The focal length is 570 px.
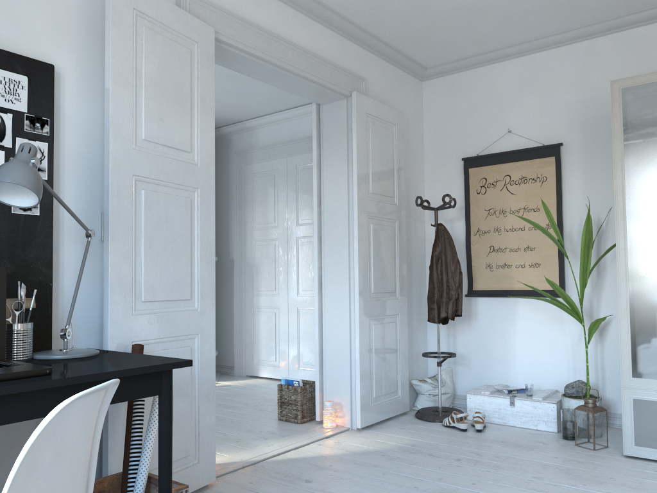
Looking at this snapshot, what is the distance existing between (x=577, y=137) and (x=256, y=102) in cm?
301

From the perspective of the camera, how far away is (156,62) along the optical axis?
2.61 metres

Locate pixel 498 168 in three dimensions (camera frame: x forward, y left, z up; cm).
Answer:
(446, -134, 69)

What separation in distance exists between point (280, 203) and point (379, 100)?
6.40ft

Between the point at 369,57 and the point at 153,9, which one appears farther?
the point at 369,57

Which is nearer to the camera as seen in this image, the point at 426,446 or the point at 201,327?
the point at 201,327

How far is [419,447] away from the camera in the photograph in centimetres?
349

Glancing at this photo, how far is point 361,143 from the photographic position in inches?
158

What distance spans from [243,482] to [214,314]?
871 mm

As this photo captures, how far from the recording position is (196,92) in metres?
2.84

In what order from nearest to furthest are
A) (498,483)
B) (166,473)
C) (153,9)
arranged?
(166,473)
(153,9)
(498,483)

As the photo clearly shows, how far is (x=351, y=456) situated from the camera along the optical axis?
10.9ft

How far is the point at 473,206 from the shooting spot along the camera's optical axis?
459 centimetres

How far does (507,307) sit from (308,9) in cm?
262

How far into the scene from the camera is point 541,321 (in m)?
4.27

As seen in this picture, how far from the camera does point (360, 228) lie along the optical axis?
396cm

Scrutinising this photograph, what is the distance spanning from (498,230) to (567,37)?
148 cm

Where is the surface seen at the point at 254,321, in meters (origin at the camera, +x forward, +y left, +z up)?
(6.17, 0.80, -0.70)

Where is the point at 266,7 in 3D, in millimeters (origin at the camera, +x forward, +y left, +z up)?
(3406, 371, 1494)

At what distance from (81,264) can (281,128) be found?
3947mm

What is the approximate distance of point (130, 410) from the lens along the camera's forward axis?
7.46ft

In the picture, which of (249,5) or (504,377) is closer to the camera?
(249,5)

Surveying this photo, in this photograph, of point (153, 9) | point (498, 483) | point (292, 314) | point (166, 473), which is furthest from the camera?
point (292, 314)
